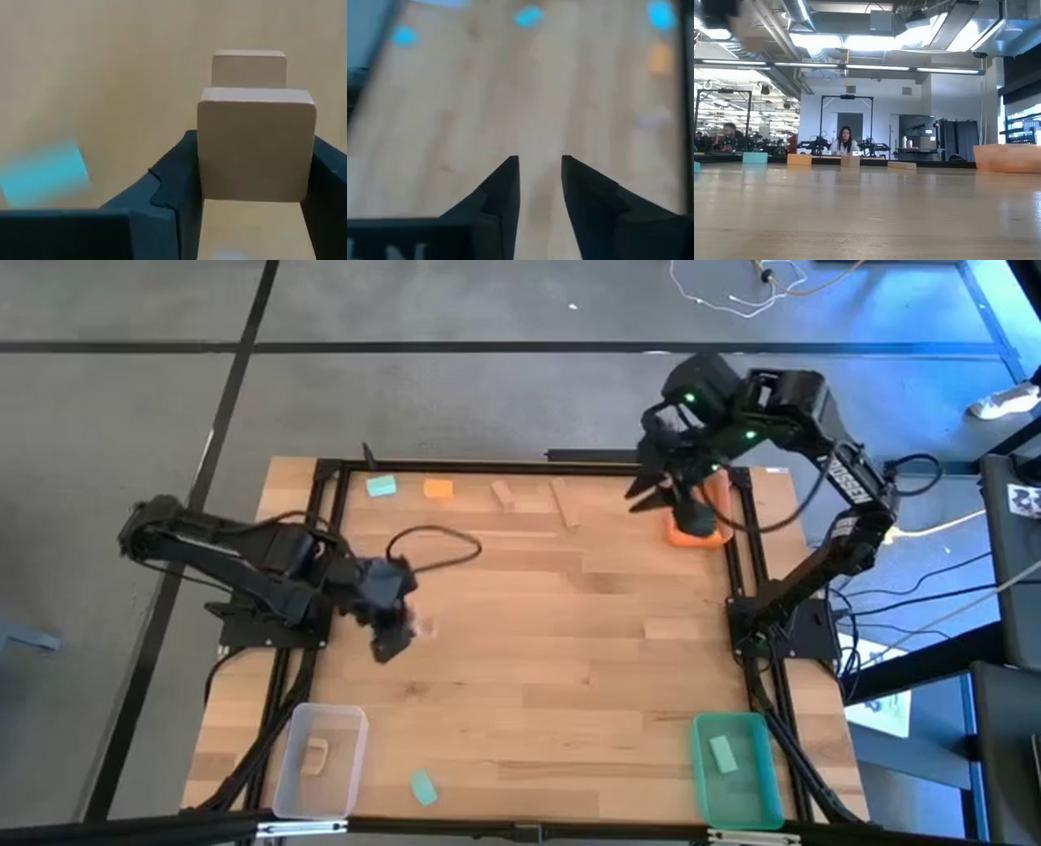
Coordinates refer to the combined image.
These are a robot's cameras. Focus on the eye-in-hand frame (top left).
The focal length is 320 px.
(1) What's the actual width across the teal block at [44, 175]?
Solution: Roughly 4.6 cm
(2) Quick one: the teal block at [44, 175] or the pale wood block at [255, 142], which is farther out from the camera?
Solution: The teal block
(3) How far off is the teal block at [44, 175] from the pale wood block at [255, 142]?
Solution: Roughly 24.3 cm
